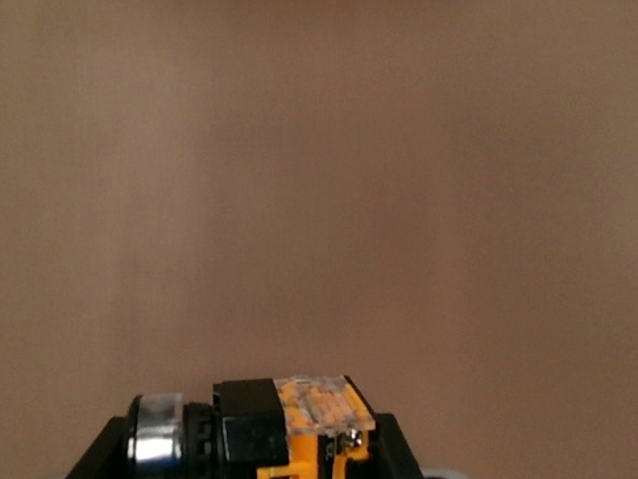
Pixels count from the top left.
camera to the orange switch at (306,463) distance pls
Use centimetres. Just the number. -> 13
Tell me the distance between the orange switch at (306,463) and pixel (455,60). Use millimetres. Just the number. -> 246
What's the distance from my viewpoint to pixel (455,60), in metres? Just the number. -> 0.30
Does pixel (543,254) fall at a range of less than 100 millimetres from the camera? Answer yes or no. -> No.
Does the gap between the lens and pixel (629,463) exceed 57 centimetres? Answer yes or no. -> No.
